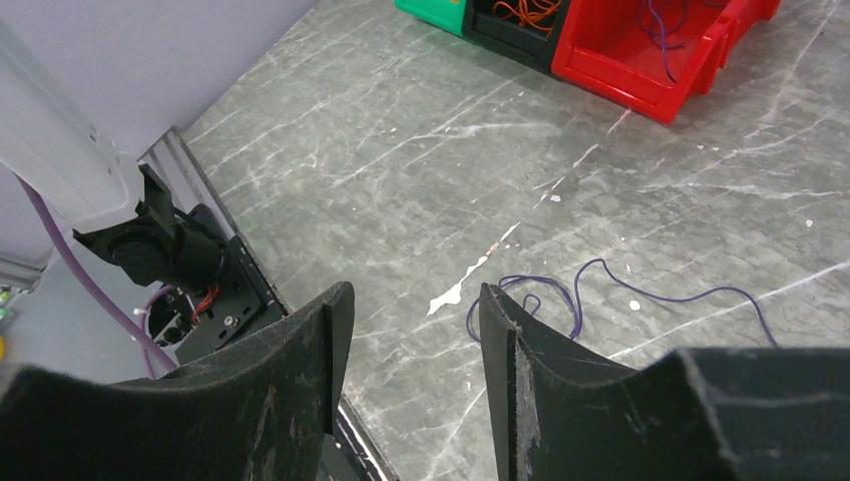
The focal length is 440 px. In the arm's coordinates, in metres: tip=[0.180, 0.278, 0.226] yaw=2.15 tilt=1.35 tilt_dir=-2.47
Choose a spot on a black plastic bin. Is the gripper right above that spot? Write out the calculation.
Black plastic bin: pixel (517, 42)
Where the gripper would land: (529, 383)
Gap right in the picture ≈ 0.026 m, after correcting for the viewing angle (in raw pixels, the point is left of the landing spot)
Gap up in the picture ≈ 0.312 m
Picture right, in the arm's axes = (cos(yaw), sin(yaw)) = (cos(2.15), sin(2.15)) = (-0.547, 0.837)
Picture up, in the arm's axes = (-sin(yaw), cos(yaw)) = (-0.837, -0.547)
Move = gap right × picture right + gap up × picture up = 0.026 × (-0.547, 0.837) + 0.312 × (-0.837, -0.547) = (-0.275, -0.149) m
Goal = tip + move = (0.180, 0.278) + (-0.275, -0.149) = (-0.095, 0.129) m
Distance to move = √((-0.275)² + (-0.149)²) = 0.313 m
Lined up (within 0.02 m)? 0.313 ≥ 0.02, so no
